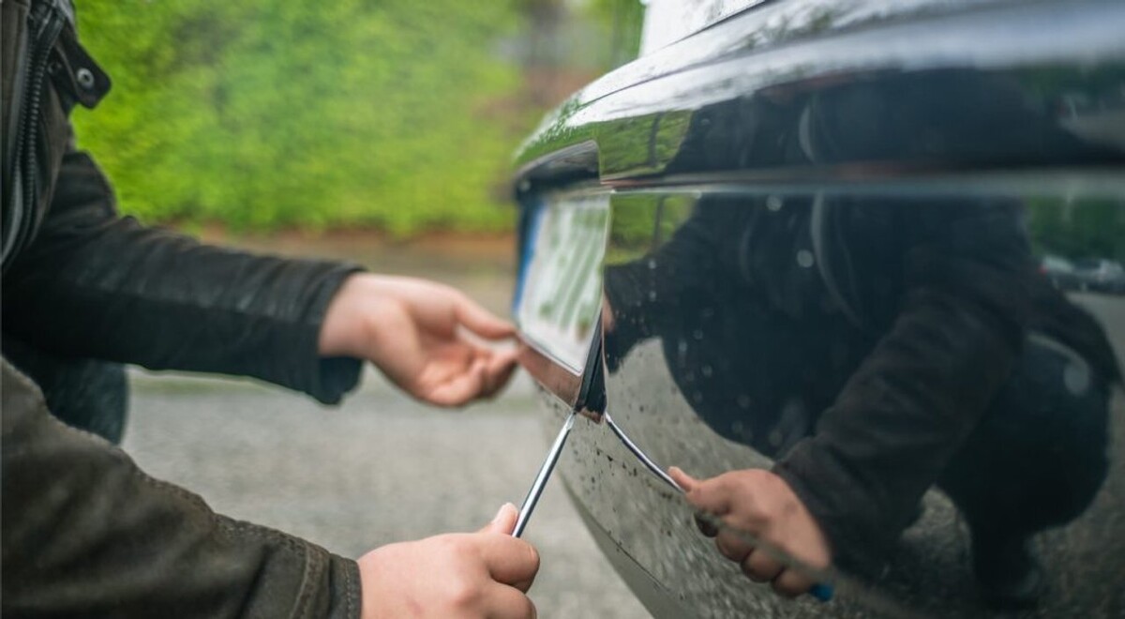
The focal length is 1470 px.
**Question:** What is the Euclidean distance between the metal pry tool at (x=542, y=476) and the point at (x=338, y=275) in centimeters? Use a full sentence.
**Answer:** The Euclidean distance from the metal pry tool at (x=542, y=476) to the point at (x=338, y=275) measures 36.9 cm.

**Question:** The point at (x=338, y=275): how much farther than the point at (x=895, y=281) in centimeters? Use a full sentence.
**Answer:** The camera's distance to the point at (x=338, y=275) is greater than its distance to the point at (x=895, y=281) by 53.4 cm.

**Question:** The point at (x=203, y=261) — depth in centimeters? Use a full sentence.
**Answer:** The scene depth at the point at (x=203, y=261) is 120.0 cm.

